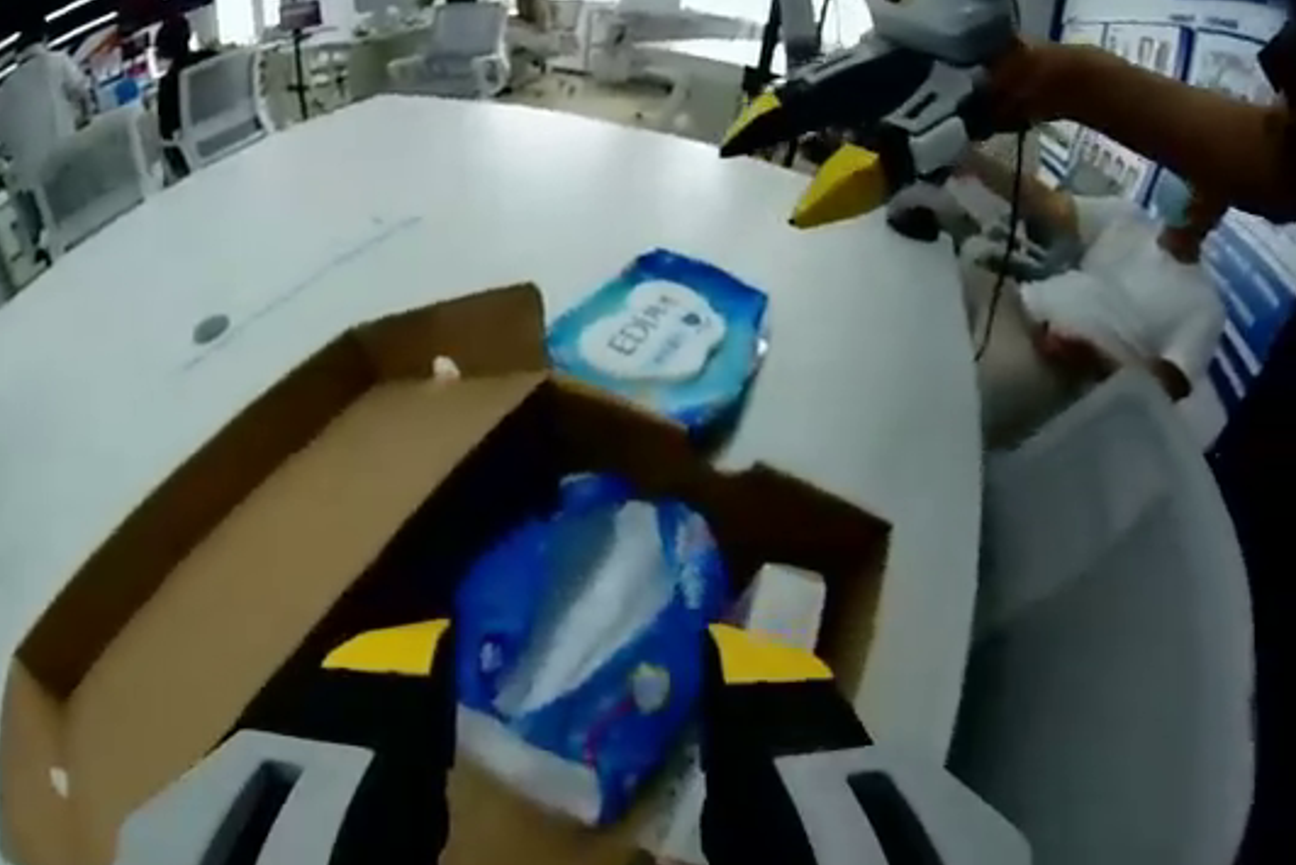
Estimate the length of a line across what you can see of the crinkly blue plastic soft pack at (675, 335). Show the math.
Actual size ≈ 11.9 cm
Edges: (591, 296), (755, 372)
Apparent size = √((755 - 591)² + (372 - 296)²) = 181 px
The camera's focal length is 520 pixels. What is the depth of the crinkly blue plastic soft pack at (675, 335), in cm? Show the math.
Depth = focal length · actual size / apparent size = 520 · 11.9 / 181 = 34.2 cm
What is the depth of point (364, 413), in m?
0.274
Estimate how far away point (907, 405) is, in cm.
34.1
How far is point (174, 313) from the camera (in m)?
0.389
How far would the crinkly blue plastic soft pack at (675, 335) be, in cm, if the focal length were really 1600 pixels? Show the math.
Depth = focal length · actual size / apparent size = 1600 · 11.9 / 181 = 105.2 cm
